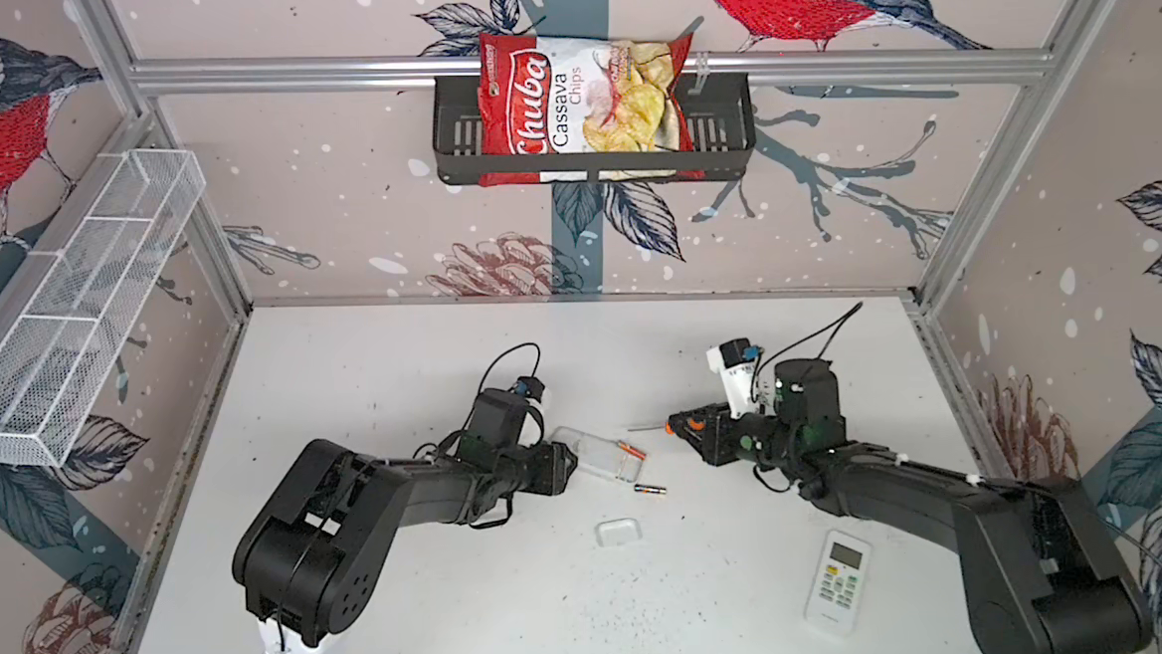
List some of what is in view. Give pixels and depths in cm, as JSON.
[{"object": "white air conditioner remote", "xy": [837, 586], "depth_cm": 89.4}, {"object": "black wire basket", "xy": [723, 115], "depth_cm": 96.1}, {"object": "red cassava chips bag", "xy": [537, 97], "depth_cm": 88.4}]
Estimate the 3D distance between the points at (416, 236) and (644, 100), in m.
0.47
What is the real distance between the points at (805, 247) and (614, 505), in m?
0.56
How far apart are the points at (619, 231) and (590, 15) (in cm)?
35.2
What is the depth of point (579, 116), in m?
0.89
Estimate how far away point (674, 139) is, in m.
0.89
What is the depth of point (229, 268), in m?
1.22
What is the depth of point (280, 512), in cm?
55.0
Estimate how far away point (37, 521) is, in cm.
80.3
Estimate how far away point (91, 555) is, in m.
0.89
